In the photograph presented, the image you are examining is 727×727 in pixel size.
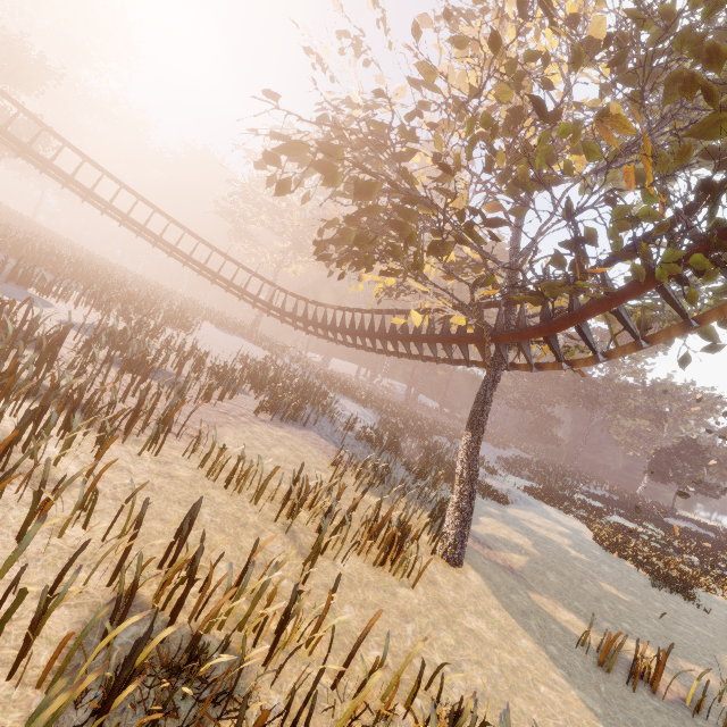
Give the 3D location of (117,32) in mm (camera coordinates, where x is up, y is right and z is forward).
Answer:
(55567, -41270, 61000)

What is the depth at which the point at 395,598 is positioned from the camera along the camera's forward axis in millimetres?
7863

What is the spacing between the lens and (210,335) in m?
29.4

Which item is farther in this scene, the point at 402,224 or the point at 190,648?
the point at 402,224

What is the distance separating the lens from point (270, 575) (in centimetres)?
527

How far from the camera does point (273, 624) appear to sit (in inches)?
217

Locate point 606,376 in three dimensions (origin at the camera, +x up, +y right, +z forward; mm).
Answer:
(-1820, 33797, 50656)

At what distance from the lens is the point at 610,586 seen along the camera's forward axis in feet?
48.0

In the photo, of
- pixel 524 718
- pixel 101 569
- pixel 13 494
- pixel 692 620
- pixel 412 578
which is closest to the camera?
pixel 101 569

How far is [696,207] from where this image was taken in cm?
737

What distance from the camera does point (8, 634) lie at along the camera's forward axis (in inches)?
145

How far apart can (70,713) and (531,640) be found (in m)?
9.67

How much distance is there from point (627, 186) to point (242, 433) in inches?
452

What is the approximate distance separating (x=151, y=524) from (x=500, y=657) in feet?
24.8

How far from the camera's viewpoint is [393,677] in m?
5.23

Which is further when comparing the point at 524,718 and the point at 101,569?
the point at 524,718

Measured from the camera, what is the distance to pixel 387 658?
6.07m

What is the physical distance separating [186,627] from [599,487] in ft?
183

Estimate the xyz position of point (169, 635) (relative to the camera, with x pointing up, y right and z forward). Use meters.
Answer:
(-3.39, -2.41, 4.53)

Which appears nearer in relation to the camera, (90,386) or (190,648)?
(190,648)

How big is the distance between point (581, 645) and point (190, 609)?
10.5 m

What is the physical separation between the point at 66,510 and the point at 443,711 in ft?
21.5

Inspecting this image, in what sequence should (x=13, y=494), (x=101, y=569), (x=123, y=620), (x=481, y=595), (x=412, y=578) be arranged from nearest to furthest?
(x=123, y=620) → (x=101, y=569) → (x=13, y=494) → (x=412, y=578) → (x=481, y=595)
